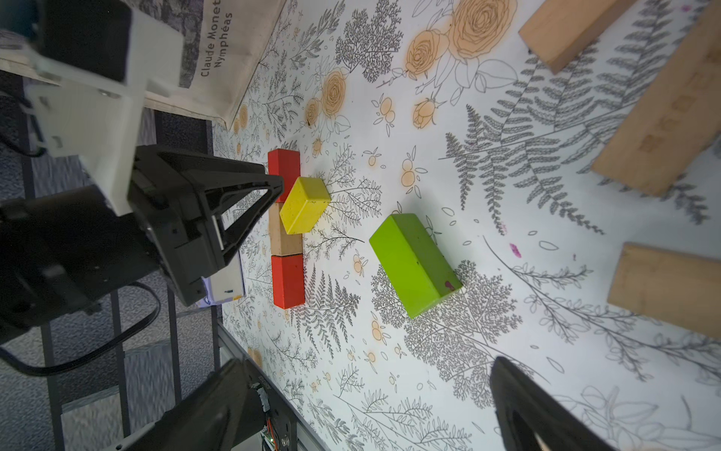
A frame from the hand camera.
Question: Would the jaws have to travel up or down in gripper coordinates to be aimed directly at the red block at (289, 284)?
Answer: down

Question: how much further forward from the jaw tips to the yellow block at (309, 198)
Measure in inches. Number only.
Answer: 6.9

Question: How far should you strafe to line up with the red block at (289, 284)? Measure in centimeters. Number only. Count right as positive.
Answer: -9.4

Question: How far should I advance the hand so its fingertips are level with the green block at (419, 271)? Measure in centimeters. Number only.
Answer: 6.9

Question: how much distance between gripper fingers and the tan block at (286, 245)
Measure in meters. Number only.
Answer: 0.233

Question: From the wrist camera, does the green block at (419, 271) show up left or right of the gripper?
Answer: right

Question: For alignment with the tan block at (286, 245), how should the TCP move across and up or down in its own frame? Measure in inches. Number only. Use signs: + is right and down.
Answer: -3.8, 2.6

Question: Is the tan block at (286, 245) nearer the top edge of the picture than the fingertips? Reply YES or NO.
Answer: YES

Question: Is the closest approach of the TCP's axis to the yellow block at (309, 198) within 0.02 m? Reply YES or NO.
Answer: NO

